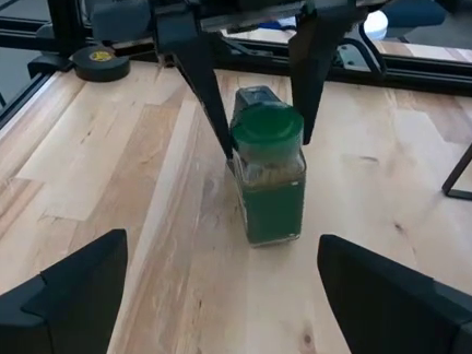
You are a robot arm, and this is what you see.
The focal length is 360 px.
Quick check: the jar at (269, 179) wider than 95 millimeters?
no
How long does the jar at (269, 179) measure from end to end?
I'd guess 124 millimeters.
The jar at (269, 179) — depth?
About 230 millimeters.
